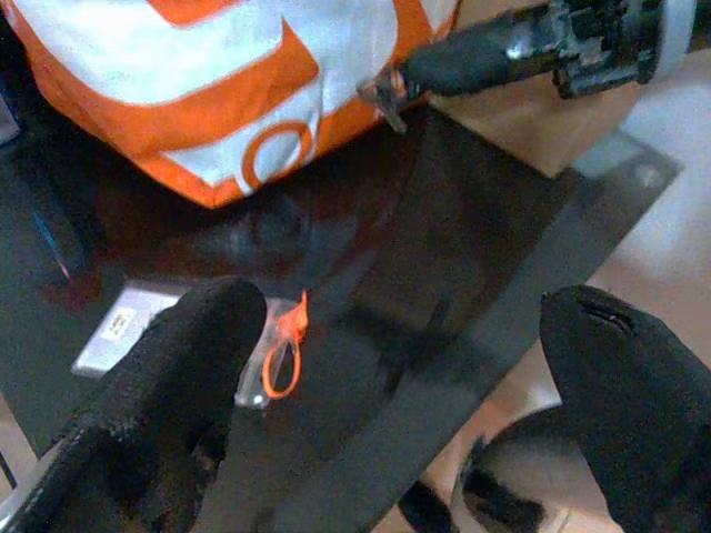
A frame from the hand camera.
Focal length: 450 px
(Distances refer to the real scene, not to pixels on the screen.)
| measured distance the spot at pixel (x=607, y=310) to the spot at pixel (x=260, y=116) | 24.0 centimetres. |
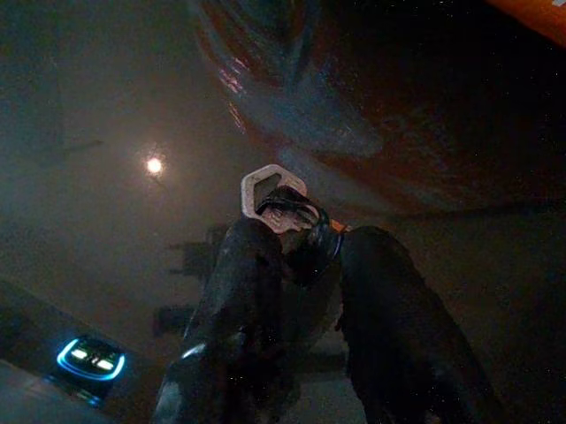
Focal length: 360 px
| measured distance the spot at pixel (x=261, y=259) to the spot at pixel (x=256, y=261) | 0.2 centimetres. |
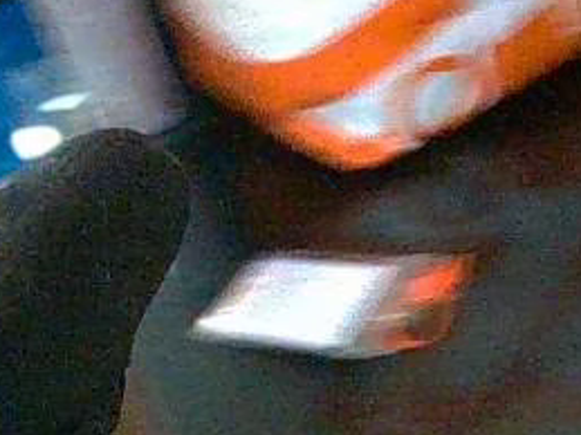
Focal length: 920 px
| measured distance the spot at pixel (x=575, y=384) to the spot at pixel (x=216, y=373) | 16.1 centimetres. |
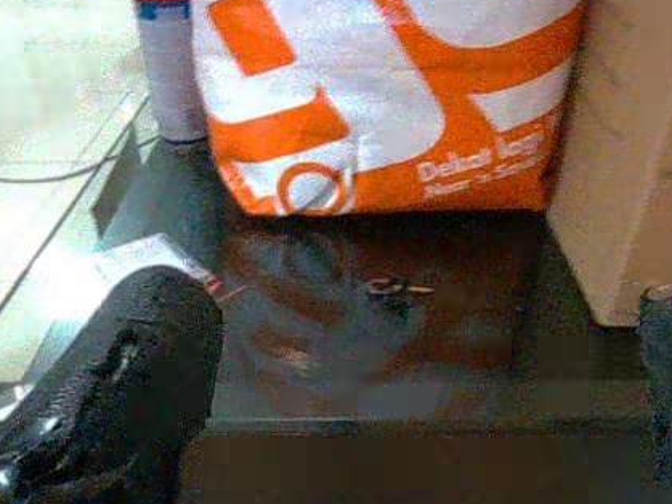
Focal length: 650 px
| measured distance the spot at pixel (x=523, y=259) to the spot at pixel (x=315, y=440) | 21.3 centimetres. |
